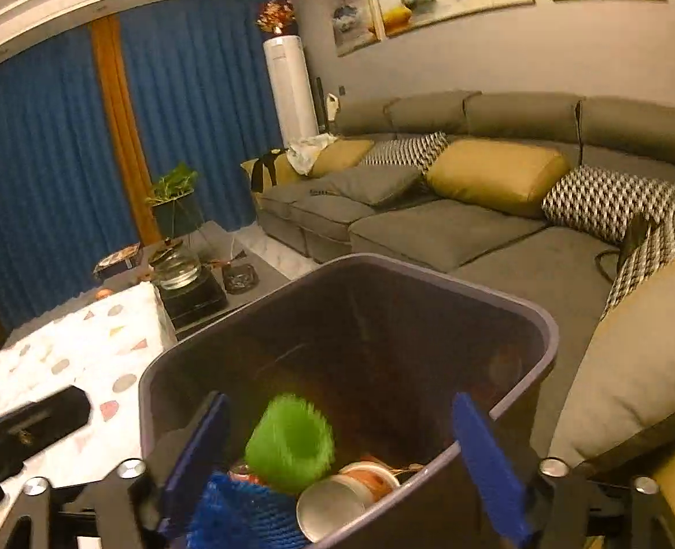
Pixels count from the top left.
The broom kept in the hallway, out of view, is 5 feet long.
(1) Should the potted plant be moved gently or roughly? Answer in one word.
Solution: Gently
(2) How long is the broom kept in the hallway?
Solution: The broom is 5 feet long.
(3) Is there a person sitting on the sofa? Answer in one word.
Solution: No
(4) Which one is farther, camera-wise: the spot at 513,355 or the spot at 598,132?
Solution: The spot at 598,132.
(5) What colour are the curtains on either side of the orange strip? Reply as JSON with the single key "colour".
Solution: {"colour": "blue"}
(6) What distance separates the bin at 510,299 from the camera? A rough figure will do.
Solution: 19 centimeters.
